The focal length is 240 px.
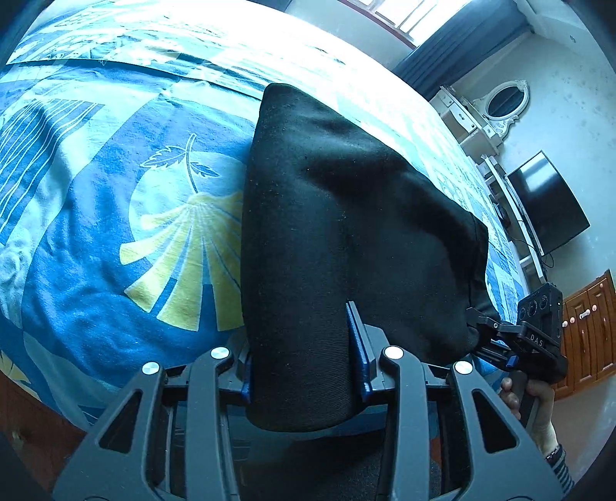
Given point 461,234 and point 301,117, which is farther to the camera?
point 461,234

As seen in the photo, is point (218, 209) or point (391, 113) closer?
point (218, 209)

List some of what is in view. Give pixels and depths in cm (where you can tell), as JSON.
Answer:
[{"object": "white dresser", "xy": [474, 120], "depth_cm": 175.6}, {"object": "black pants", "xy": [327, 231], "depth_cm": 11.4}, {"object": "wooden cabinet", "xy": [589, 328]}, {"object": "television", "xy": [547, 200]}]

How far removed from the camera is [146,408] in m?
0.044

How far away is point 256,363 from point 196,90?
27.0 centimetres

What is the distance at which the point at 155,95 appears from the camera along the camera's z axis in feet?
0.553

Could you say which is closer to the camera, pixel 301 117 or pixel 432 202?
pixel 301 117

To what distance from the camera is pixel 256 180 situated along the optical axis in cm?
10.9

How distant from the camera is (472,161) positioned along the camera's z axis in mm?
1799

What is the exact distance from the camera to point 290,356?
0.260 feet

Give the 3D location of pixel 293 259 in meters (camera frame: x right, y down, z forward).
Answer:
(-0.006, 0.005, 0.096)

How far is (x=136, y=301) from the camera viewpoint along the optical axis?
9.8 cm

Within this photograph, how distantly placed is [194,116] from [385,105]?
550 mm

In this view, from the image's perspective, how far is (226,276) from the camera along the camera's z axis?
134 millimetres

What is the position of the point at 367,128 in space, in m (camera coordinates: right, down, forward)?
(0.103, -0.206, 0.361)

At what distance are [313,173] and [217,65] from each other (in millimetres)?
281

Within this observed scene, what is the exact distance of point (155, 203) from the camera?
5.04 inches

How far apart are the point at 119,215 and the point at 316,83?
40.3cm
